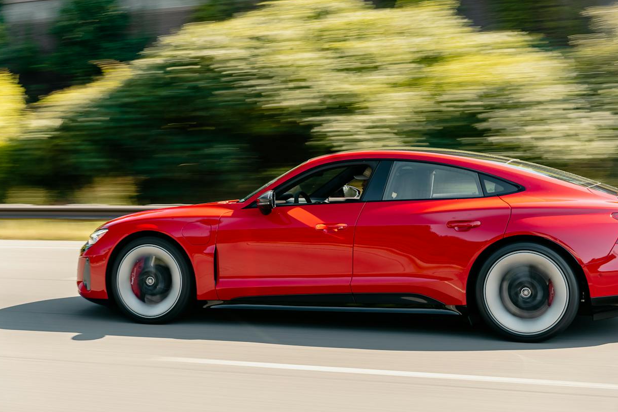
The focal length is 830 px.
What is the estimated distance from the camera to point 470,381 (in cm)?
492

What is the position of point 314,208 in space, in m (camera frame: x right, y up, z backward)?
(0.04, -0.02, -6.18)

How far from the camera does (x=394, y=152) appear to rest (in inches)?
244

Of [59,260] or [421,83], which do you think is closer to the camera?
[59,260]

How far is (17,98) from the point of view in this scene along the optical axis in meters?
20.4

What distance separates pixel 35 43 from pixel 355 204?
19.0m

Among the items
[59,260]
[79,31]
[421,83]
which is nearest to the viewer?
[59,260]

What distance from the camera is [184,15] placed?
20754 mm

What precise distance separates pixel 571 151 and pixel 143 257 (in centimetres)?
810

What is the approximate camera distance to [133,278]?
6.69 m

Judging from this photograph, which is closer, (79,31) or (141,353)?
(141,353)

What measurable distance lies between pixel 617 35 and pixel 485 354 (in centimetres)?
1047

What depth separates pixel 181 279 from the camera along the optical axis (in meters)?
6.51

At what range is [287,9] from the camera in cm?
1562

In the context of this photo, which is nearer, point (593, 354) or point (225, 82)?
point (593, 354)

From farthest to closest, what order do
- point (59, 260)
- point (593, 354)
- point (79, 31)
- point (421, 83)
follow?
point (79, 31) > point (421, 83) > point (59, 260) > point (593, 354)

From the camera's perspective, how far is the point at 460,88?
13.5 metres

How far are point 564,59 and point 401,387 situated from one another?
35.6ft

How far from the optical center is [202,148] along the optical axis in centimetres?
1541

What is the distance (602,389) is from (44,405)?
316cm

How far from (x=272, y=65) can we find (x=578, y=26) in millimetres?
6371

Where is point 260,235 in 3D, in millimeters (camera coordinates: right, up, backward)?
(-358, -218, -6234)

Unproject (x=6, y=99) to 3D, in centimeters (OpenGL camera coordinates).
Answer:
(-721, 254, -2003)
